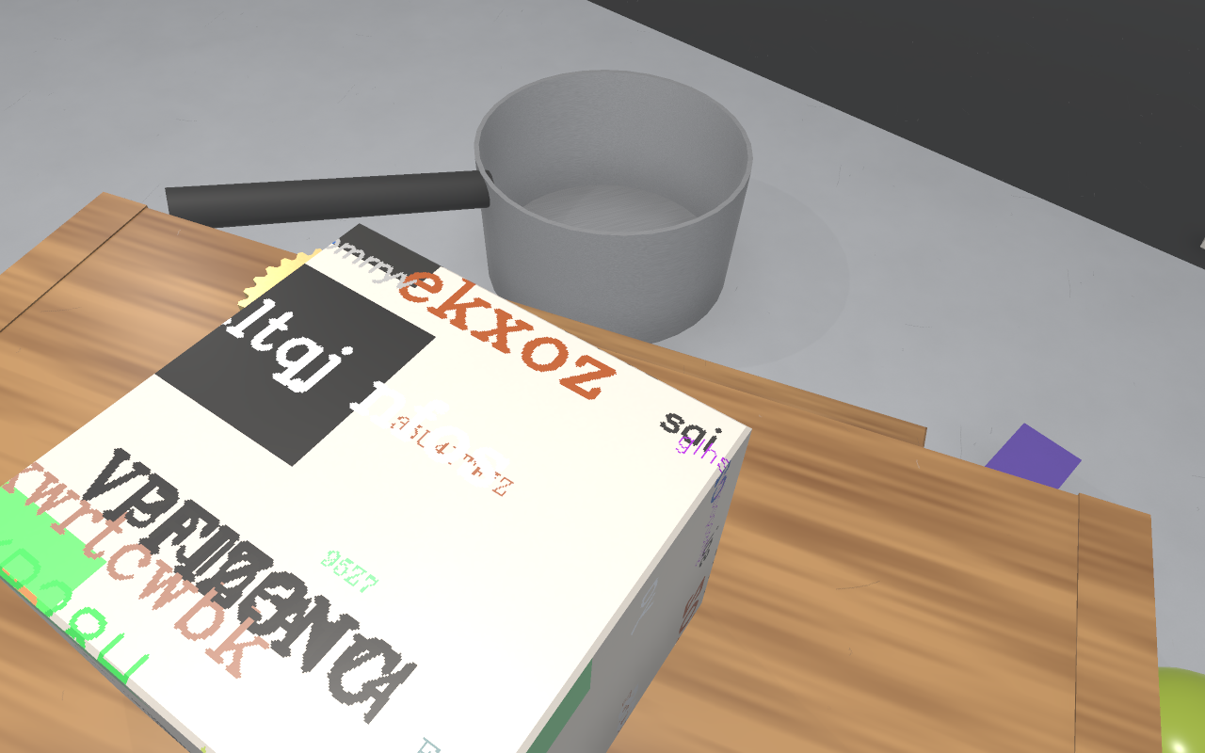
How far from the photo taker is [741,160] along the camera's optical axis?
1.777 feet

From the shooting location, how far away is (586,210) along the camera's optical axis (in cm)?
62.5

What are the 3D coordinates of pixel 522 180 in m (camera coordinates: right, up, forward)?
(-0.057, 0.139, 0.607)

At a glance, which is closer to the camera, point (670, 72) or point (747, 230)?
point (747, 230)

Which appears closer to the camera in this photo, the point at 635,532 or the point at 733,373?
the point at 635,532

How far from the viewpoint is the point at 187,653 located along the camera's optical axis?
10.6 centimetres

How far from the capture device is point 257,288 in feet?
0.660

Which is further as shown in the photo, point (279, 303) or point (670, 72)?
point (670, 72)

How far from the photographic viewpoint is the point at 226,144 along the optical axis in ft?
2.181

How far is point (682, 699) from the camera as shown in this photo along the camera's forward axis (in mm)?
167

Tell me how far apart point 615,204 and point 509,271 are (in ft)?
0.444

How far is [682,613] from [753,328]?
41.4 cm

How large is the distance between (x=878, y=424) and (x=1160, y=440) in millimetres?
255

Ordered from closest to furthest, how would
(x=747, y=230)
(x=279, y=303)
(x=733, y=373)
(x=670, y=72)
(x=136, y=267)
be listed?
(x=279, y=303), (x=136, y=267), (x=733, y=373), (x=747, y=230), (x=670, y=72)

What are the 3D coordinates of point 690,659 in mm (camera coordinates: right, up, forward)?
(18, -57, 172)

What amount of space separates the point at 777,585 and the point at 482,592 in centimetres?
9.0

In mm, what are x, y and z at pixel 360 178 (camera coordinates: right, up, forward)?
(-134, 109, 473)

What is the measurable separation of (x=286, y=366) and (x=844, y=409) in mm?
291

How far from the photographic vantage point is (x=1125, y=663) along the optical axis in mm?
175

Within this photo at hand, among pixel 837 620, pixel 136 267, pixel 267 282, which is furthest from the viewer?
pixel 136 267

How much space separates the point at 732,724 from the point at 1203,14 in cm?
272.7

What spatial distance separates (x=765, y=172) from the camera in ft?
2.197

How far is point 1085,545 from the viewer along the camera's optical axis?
7.58 inches
